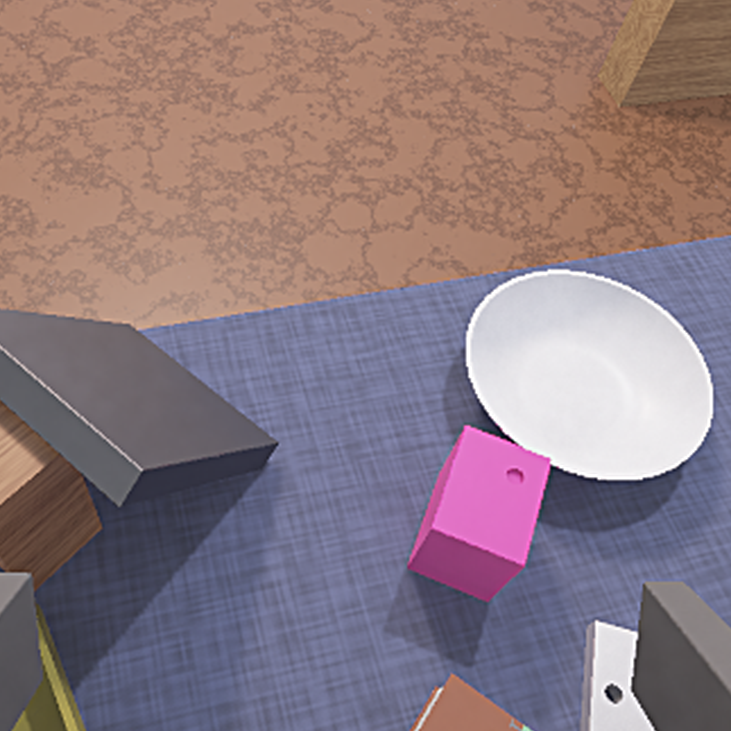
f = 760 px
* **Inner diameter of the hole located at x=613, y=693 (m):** 0.010
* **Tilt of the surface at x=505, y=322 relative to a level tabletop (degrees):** 43
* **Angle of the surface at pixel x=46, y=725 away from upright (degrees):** 90
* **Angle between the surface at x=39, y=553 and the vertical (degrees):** 0
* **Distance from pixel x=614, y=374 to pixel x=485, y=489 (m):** 0.185
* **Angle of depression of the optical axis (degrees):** 55
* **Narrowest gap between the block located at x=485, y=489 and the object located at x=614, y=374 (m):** 0.015
